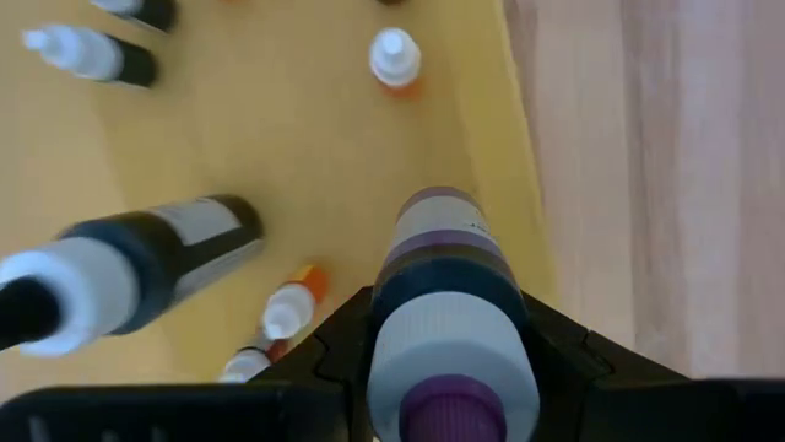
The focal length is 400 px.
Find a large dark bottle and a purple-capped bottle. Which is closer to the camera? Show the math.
Large dark bottle: pixel (135, 265), depth: about 9.9 cm
Purple-capped bottle: pixel (448, 306), depth: about 6.8 cm
Comparison: 6.8 < 9.9
Closer to the camera: purple-capped bottle
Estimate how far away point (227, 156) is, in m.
0.179
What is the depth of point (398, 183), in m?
0.176
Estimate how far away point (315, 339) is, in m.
0.073
